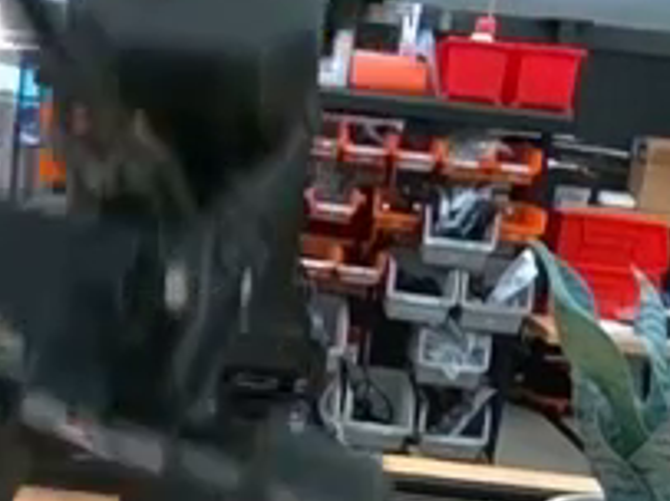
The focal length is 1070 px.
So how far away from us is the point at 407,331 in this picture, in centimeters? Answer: It's about 239.0 centimeters away.
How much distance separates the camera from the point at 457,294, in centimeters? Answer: Approximately 231.3 centimeters.
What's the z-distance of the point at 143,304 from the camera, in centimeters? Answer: I'd say 25.9 centimeters.
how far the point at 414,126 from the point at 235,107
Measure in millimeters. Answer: Just about 2097 millimeters.
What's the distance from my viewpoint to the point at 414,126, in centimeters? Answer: It's 232.7 centimeters away.
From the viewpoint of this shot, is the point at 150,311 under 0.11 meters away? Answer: Nope.
